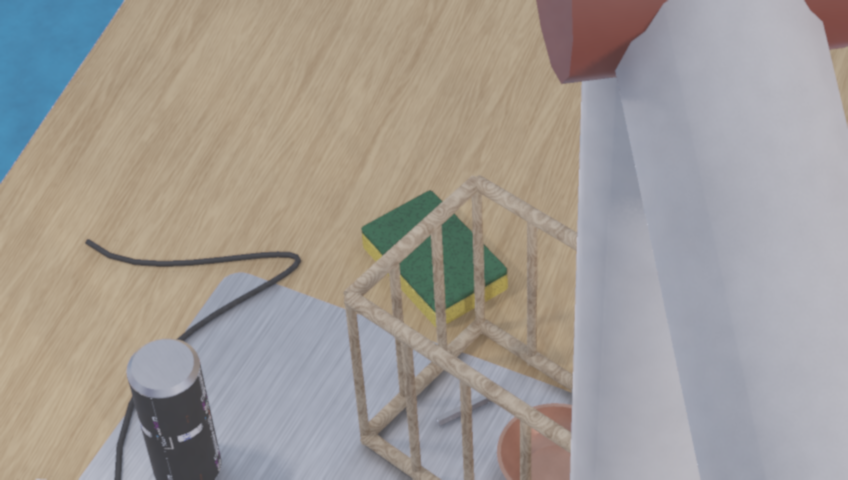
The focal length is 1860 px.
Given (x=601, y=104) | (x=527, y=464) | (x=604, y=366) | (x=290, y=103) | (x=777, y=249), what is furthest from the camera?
(x=290, y=103)

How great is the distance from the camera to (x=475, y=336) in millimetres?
1496

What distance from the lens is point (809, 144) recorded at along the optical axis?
636 mm

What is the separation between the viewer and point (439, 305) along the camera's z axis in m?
1.425

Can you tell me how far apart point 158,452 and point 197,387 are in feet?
0.242

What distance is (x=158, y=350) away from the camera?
4.404ft

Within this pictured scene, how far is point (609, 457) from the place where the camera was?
0.894 meters

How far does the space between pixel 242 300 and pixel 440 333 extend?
0.186m

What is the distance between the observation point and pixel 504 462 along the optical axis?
4.592ft

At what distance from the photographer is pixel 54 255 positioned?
1584 millimetres

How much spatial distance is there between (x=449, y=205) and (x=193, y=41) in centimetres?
48.8

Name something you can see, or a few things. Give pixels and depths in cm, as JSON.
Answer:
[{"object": "can", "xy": [174, 411], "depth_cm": 133.4}, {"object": "sponge", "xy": [421, 261], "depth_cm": 152.8}]

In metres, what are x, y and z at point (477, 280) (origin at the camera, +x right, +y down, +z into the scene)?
(0.042, 0.032, 1.458)

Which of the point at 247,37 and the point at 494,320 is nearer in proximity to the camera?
the point at 494,320

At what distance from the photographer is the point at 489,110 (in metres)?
1.675

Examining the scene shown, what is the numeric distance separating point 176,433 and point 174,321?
0.193 m

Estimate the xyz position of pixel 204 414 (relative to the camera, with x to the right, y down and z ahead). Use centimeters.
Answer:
(-16.1, 12.8, 136.4)

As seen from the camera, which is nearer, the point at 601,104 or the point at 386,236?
the point at 601,104
